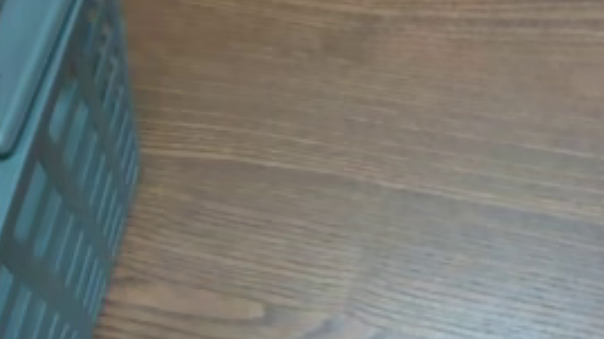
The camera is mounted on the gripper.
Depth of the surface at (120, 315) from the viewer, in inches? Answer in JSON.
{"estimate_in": 16.8}
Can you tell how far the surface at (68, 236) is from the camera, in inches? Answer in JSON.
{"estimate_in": 11.1}
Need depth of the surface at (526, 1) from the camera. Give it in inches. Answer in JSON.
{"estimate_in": 20.6}
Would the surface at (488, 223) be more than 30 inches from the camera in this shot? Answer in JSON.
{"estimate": false}
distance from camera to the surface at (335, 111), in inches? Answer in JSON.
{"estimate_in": 19.1}
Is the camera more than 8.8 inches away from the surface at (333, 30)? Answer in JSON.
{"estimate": true}
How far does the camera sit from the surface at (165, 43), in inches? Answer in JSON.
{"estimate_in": 19.7}
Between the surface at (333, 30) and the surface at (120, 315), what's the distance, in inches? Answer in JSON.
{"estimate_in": 9.4}
